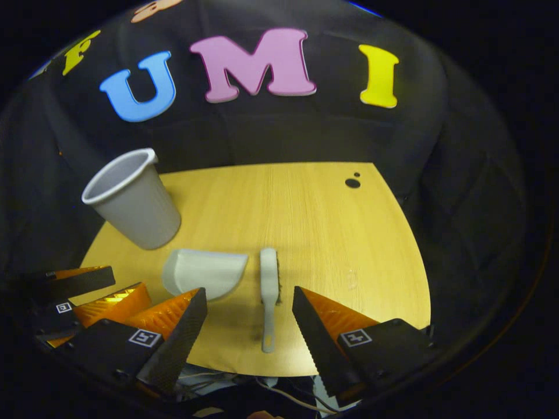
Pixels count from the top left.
Give me the range from the camera to the point at (95, 186). Give it in m. Digits only.
=> 0.315
Could you estimate how far the point at (307, 131) is from the camera, in m? Digits only.
=> 0.589
How far back from the lens is the point at (281, 353), in m? Digits only.
=> 0.255
Distance of the point at (194, 240) from camera < 0.3 metres? Yes or no?
=> No.
